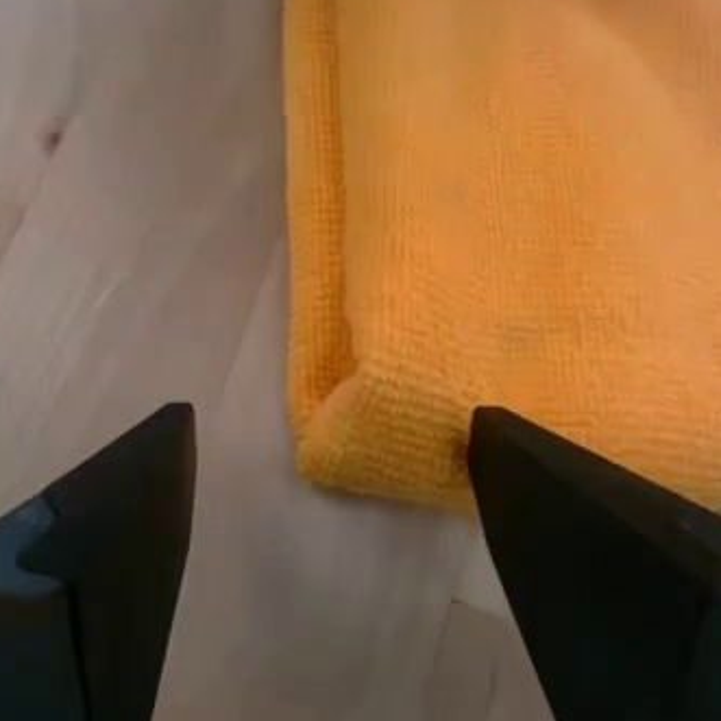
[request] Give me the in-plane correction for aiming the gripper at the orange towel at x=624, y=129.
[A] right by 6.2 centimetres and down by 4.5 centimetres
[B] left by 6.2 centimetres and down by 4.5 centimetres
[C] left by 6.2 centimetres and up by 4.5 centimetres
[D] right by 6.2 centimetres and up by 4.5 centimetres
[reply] [D] right by 6.2 centimetres and up by 4.5 centimetres
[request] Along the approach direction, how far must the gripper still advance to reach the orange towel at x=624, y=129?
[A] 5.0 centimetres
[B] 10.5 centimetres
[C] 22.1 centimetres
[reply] [A] 5.0 centimetres
